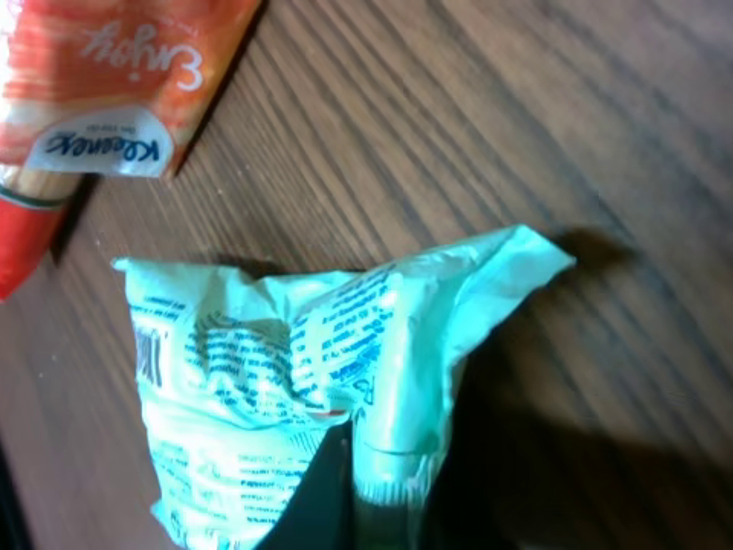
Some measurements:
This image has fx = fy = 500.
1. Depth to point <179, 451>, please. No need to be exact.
5 in or so.
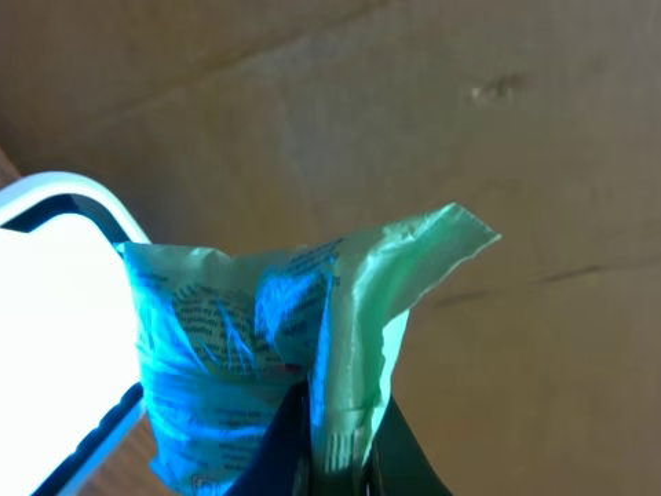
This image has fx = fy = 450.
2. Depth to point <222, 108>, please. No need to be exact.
8 in or so.
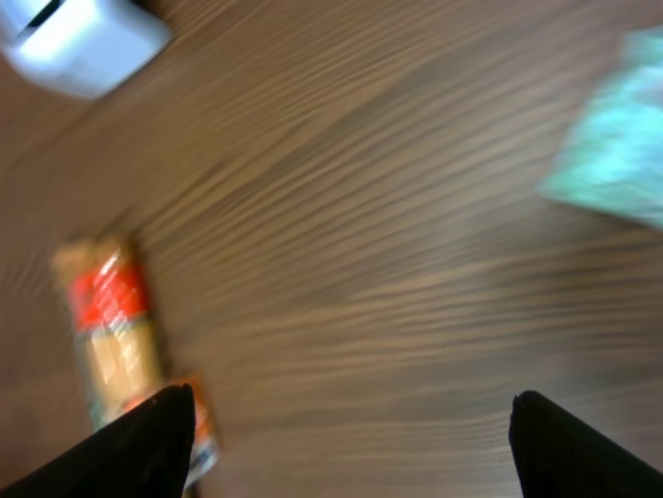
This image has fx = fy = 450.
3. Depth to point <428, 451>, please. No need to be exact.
11 in or so.
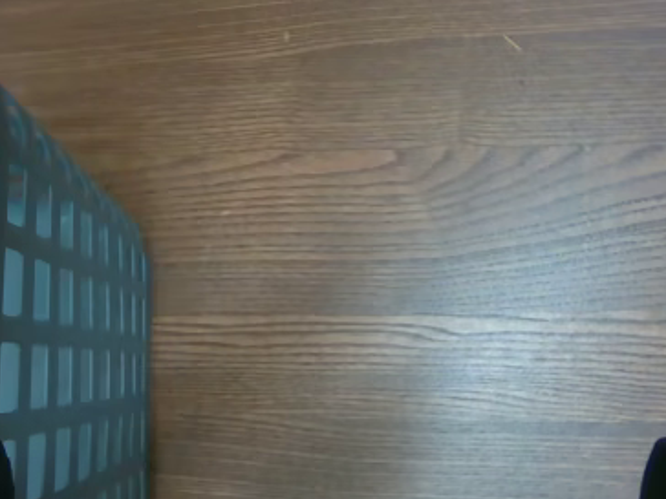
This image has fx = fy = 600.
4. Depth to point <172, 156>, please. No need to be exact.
18 in or so.
